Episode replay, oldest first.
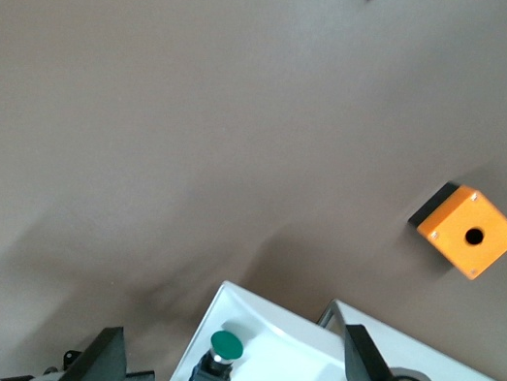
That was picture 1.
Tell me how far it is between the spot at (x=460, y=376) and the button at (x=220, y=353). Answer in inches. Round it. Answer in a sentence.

They're about 12 inches apart.

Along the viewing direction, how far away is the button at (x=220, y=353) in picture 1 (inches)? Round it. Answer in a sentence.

The button at (x=220, y=353) in picture 1 sits about 15 inches away.

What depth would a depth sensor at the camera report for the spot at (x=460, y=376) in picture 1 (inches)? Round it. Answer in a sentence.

Its depth is about 18 inches.

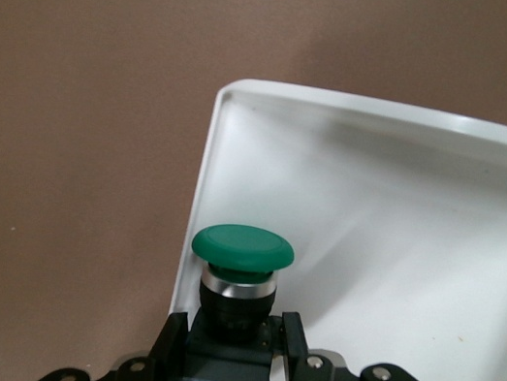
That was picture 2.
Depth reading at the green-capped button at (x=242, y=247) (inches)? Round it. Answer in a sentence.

I'd say 5 inches.

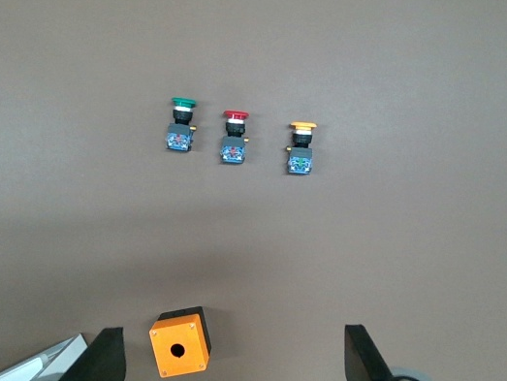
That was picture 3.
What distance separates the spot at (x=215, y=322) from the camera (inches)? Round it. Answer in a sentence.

I'd estimate 24 inches.

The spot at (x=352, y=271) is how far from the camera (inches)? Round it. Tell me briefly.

24 inches, roughly.

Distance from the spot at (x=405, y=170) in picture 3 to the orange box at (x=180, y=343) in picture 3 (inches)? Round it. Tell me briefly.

Straight line: 17 inches.

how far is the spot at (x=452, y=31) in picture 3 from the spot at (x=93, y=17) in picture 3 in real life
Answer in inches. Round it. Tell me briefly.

Looks like 21 inches.

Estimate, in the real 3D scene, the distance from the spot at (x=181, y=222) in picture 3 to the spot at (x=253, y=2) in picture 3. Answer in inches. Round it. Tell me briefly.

Looks like 14 inches.

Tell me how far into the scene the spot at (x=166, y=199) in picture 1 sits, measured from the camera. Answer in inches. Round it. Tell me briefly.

About 19 inches.

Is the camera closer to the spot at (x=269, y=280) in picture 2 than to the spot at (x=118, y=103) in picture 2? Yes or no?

Yes

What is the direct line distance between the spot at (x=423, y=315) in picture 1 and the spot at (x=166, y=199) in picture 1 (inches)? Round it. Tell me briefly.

About 15 inches apart.

